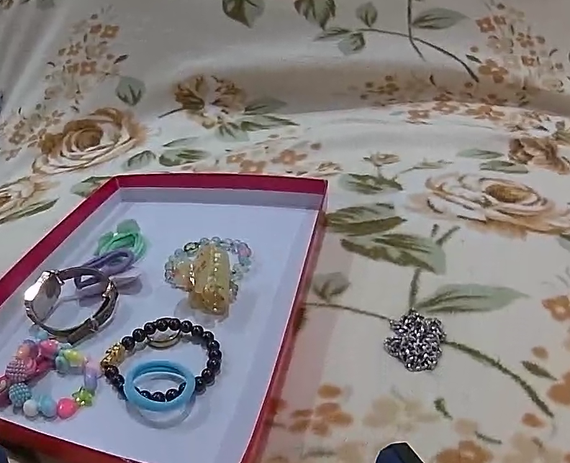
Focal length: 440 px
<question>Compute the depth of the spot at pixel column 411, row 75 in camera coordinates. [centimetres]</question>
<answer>57.3 centimeters, roughly.</answer>
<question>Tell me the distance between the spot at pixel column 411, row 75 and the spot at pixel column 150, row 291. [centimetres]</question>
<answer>Approximately 46.6 centimeters.</answer>
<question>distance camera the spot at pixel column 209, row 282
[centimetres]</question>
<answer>26.8 centimeters or so.</answer>
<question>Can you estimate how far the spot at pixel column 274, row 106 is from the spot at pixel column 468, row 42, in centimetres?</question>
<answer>Roughly 30.0 centimeters.</answer>
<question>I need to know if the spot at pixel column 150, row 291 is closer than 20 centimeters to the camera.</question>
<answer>No</answer>
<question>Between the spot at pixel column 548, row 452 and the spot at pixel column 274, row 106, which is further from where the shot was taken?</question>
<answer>It's the spot at pixel column 274, row 106.</answer>
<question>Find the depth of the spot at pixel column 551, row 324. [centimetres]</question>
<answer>Roughly 24.8 centimeters.</answer>
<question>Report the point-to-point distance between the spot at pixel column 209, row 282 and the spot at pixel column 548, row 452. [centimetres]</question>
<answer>Around 21.5 centimeters, point to point.</answer>
